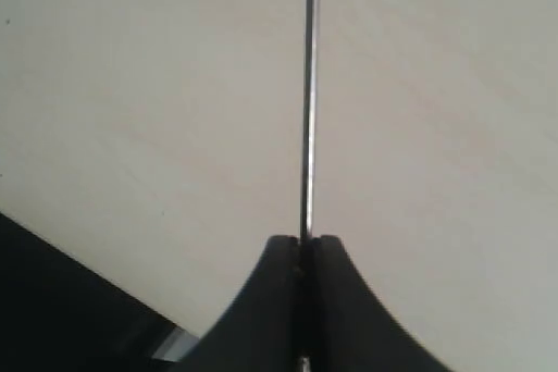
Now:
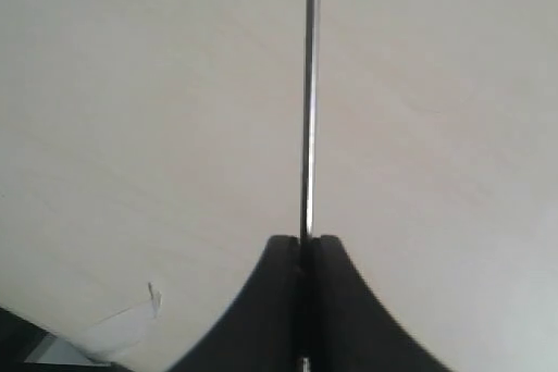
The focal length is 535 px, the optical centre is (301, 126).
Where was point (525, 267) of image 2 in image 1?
out of view
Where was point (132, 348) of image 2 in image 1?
hidden
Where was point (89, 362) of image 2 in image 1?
hidden
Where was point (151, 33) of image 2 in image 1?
[293, 71]
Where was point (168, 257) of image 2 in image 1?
hidden
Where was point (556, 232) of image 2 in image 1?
out of view
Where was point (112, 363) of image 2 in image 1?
hidden
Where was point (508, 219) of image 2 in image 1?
out of view
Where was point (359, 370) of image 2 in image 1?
on the gripper
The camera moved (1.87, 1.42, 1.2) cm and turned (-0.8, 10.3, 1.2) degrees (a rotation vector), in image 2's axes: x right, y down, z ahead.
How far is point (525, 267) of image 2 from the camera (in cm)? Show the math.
Same point in image 1: out of view, so can't triangulate
Estimated depth ≈ 30.9 cm
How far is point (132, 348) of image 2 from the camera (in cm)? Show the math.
Same point in image 1: hidden, so can't triangulate
Estimated depth ≈ 27.0 cm
